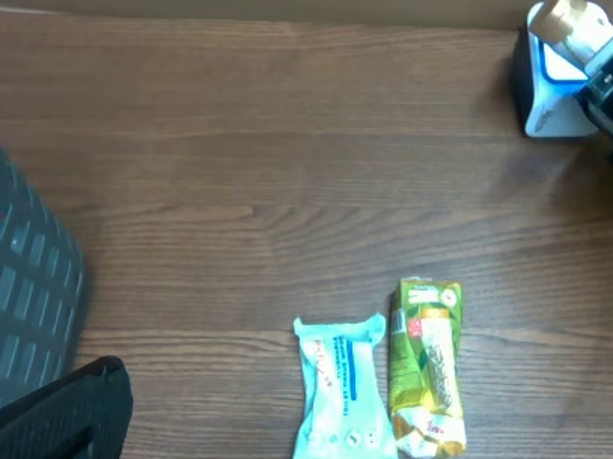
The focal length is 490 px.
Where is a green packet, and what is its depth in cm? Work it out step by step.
Location: (428, 301)
Endpoints: (391, 369), (456, 367)
Apparent span = √((456 - 391)² + (369 - 367)²) = 65 px
Real span ≈ 5.2 cm
Distance from the camera = focal length · real span / apparent span = 490 · 5.2 / 65 = 39.2 cm
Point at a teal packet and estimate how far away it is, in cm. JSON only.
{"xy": [344, 450], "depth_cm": 36.6}
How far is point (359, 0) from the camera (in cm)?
57.9
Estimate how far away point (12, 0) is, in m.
0.58
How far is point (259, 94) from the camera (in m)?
0.54
